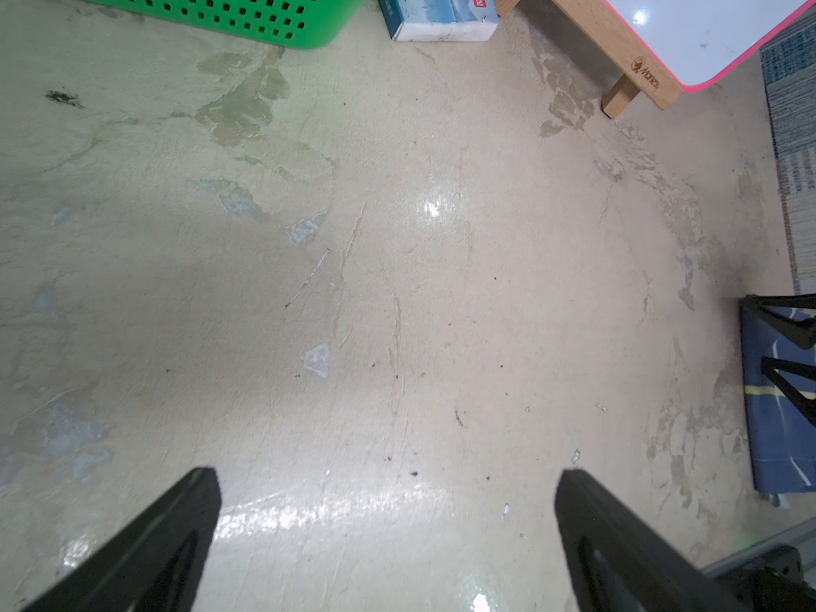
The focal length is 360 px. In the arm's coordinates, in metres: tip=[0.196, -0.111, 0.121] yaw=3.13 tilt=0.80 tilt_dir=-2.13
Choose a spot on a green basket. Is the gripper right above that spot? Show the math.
Green basket: pixel (292, 11)
Spot straight below the gripper: (298, 422)
Gap right in the image ≈ -0.021 m
Gap up in the image ≈ 0.195 m
Image right, in the arm's axes = (cos(yaw), sin(yaw)) = (cos(3.13), sin(3.13)) = (-1.000, 0.012)
Image up, in the arm's axes = (-sin(yaw), cos(yaw)) = (-0.012, -1.000)
Move = gap right × image right + gap up × image up = -0.021 × (-1.000, 0.012) + 0.195 × (-0.012, -1.000) = (0.019, -0.195) m
New position = tip + move = (0.196, -0.111) + (0.019, -0.195) = (0.215, -0.306) m
Length of the move = √(0.019² + (-0.195)²) = 0.196 m
Lined up (within 0.02 m)? 0.196 ≥ 0.02, so no
